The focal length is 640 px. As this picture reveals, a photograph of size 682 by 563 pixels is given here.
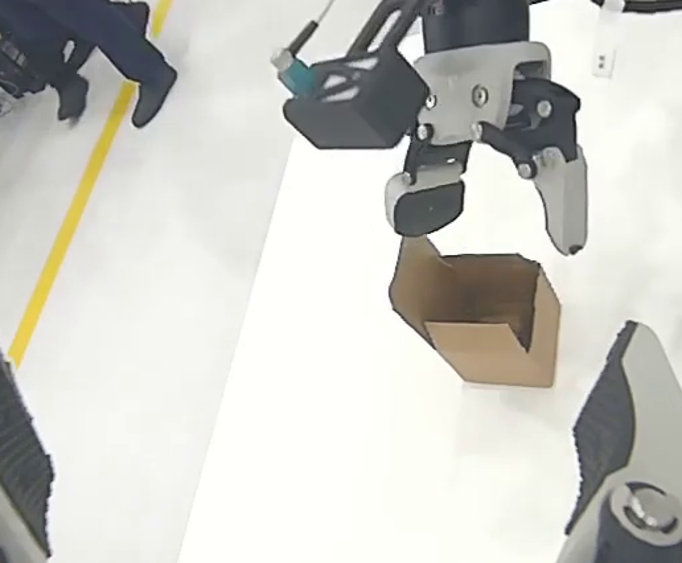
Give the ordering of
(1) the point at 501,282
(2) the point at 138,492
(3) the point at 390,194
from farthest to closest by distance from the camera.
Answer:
1. (2) the point at 138,492
2. (1) the point at 501,282
3. (3) the point at 390,194

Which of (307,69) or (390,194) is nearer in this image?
(307,69)

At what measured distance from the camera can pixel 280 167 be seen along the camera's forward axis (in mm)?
1898

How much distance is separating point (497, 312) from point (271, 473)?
28.7cm

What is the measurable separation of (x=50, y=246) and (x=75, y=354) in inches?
21.45

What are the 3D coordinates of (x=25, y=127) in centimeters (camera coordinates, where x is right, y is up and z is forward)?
(-147.6, 72.6, 284.7)

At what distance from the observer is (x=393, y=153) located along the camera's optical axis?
2.585 feet

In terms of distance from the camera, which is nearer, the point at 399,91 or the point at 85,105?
the point at 399,91

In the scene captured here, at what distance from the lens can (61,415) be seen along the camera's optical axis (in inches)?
72.44

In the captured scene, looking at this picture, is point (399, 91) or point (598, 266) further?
point (598, 266)

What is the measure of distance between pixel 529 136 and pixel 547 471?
0.32m

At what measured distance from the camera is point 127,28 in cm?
220.9

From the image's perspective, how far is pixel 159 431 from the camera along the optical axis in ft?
5.40

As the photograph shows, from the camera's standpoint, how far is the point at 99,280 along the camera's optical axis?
6.740ft

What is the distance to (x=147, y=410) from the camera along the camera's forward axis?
1697 mm

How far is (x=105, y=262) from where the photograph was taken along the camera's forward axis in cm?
208.1

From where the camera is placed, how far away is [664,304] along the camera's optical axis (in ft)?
1.84

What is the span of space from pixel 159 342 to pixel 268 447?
47.20 inches

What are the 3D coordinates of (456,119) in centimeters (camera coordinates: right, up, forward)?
(6.4, 9.0, 36.1)

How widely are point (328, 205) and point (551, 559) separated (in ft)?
1.54

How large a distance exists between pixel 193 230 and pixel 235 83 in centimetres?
59.9

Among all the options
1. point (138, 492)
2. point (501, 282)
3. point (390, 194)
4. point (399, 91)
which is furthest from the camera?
point (138, 492)

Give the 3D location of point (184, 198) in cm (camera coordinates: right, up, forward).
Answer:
(-51.0, 27.0, 203.8)
